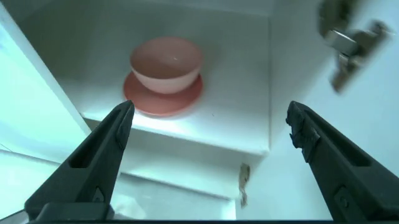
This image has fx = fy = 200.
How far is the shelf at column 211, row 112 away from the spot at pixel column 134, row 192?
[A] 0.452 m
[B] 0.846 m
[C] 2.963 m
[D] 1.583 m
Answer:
[A]
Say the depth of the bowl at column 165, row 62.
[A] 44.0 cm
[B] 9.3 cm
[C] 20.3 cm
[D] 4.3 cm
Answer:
[A]
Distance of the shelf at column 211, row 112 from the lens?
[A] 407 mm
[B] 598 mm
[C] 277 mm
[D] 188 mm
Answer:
[A]
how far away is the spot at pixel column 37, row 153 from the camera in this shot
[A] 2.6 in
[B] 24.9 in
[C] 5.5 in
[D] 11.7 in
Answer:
[B]
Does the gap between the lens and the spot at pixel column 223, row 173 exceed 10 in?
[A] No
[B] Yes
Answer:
[B]
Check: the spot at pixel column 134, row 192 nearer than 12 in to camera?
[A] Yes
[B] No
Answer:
[B]
